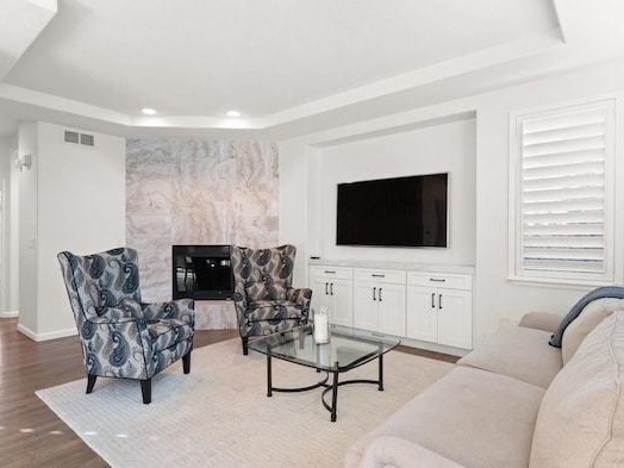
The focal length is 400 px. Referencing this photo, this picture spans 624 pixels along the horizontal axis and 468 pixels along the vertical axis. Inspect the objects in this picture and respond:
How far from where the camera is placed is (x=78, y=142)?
15.9ft

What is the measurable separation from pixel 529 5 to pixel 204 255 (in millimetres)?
4420

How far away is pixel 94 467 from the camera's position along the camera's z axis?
6.78 feet

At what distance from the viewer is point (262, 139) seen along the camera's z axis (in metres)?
5.52

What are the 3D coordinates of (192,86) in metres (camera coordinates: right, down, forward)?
(-1.17, -1.44, 3.88)

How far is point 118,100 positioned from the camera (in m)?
4.22

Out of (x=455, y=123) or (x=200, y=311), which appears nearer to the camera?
(x=455, y=123)

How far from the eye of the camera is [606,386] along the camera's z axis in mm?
1004

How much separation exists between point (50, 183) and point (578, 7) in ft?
17.1

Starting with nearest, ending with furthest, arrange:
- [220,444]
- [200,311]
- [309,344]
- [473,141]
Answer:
[220,444], [309,344], [473,141], [200,311]

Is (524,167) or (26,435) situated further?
(524,167)

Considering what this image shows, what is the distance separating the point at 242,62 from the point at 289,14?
2.78ft

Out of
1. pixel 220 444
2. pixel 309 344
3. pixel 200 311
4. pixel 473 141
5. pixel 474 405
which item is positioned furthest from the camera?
pixel 200 311

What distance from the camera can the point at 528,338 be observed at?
268 cm

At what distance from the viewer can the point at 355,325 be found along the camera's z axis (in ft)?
15.3

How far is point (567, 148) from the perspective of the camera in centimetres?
335

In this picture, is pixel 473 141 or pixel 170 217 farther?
pixel 170 217

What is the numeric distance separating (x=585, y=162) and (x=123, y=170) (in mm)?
5135

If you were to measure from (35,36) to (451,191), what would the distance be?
3880mm

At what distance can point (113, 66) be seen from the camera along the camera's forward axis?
336cm

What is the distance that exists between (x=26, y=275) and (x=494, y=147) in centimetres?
541

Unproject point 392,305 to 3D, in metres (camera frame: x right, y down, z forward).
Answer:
(0.87, 0.78, 4.40)

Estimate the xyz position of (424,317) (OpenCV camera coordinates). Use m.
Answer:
(1.16, 0.86, 4.18)
